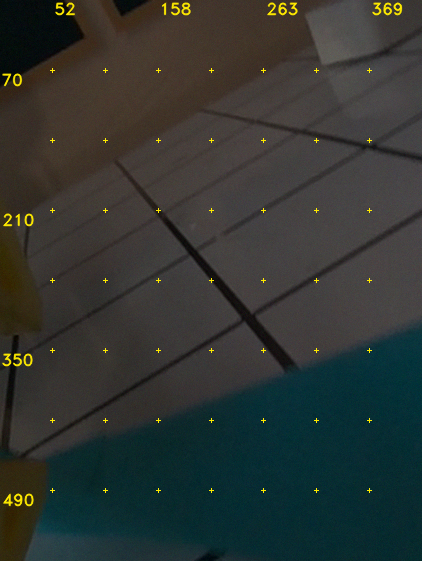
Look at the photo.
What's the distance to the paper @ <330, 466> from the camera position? Maybe 15cm.
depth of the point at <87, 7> Close to 74cm.
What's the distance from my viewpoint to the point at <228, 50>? That's 77cm.
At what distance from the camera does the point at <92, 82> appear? I'd say 76cm.
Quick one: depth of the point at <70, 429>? Estimated at 23cm.
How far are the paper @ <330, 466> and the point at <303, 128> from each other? It's about 32cm.
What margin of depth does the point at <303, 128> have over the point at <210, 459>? By about 26cm.
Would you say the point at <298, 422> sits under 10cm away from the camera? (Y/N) N
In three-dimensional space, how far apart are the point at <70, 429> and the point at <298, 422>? 10cm or so.
